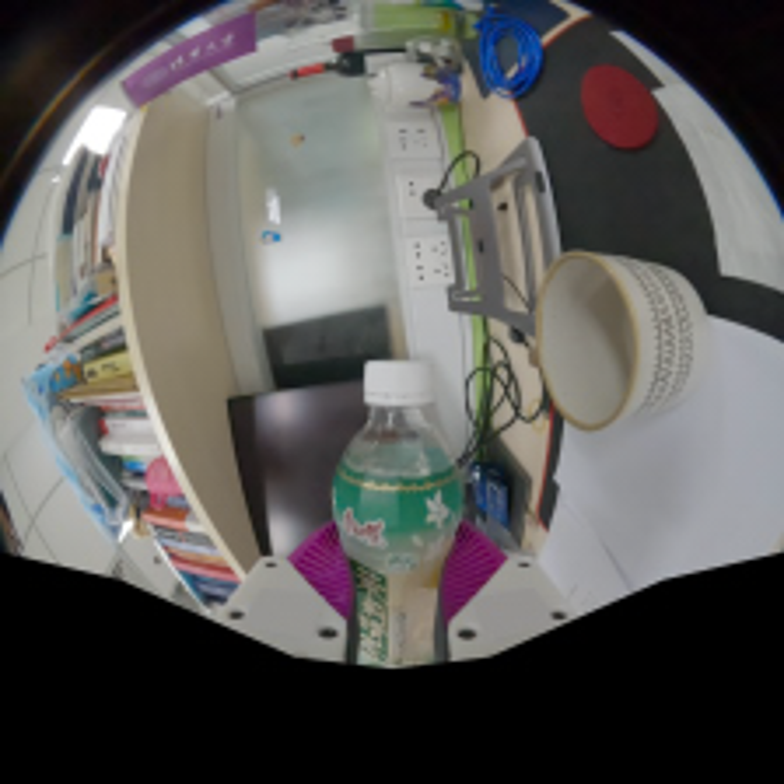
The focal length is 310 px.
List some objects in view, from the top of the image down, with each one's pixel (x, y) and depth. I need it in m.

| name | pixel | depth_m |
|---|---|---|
| white power outlet | [407, 138] | 0.378 |
| white power outlet | [411, 187] | 0.413 |
| white power outlet | [428, 257] | 0.454 |
| white ceramic mug | [617, 337] | 0.167 |
| black monitor | [288, 442] | 0.480 |
| book | [169, 516] | 0.432 |
| book | [162, 537] | 0.444 |
| white paper | [572, 554] | 0.267 |

